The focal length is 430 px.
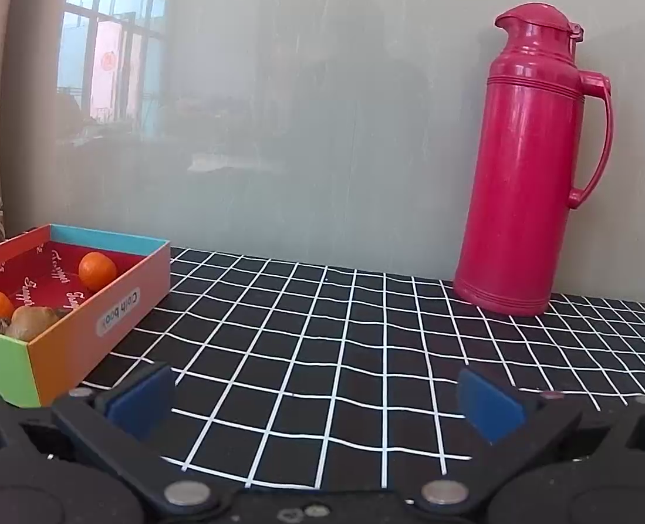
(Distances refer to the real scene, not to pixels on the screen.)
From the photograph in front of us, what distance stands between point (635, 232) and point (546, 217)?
0.26 metres

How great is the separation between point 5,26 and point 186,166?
0.44m

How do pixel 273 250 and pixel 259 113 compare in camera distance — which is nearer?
pixel 259 113

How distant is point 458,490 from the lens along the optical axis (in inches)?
2.22

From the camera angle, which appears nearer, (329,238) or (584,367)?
(584,367)

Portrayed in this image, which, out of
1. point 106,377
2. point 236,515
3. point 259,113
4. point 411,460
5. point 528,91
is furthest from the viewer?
point 259,113

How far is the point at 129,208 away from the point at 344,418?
0.52m

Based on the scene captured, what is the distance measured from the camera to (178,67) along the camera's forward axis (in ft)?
1.90

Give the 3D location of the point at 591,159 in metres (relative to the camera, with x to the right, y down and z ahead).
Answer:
(0.398, -0.152, 0.546)

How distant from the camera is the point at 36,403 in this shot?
0.23 m

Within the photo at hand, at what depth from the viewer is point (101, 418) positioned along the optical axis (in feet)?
0.24

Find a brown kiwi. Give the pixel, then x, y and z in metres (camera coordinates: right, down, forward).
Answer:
(32, 320), at (-0.193, 0.039, 0.242)

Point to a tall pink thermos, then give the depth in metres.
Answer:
[528, 159], 0.460 metres

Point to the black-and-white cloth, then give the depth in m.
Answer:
[358,335], 0.418 m

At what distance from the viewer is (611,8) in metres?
0.47

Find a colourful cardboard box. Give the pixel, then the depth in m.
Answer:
[76, 335], 0.272 m

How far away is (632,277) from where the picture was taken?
58.8 centimetres

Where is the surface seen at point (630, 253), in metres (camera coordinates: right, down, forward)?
(0.497, -0.015, 0.579)

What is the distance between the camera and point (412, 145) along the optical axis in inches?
22.83

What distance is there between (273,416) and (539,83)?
44.4 cm

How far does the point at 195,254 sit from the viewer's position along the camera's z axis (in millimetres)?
588
